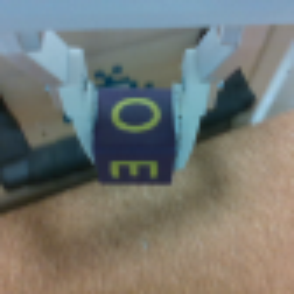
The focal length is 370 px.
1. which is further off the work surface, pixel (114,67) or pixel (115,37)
pixel (115,37)
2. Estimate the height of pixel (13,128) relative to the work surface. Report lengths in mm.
155 millimeters
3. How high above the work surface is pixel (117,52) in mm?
175 millimeters
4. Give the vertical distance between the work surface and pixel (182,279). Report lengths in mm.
0 millimeters
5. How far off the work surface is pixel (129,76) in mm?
142 millimeters
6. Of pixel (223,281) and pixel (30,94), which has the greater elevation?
pixel (30,94)
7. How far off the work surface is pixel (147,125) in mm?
243 millimeters
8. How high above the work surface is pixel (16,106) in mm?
142 millimeters
